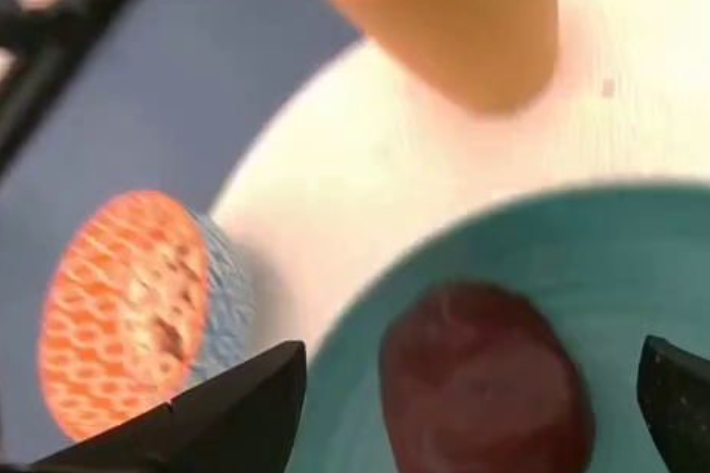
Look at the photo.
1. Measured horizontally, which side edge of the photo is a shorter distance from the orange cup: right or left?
right
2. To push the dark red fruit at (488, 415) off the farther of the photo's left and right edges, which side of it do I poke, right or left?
right
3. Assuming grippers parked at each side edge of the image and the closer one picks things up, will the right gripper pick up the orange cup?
yes
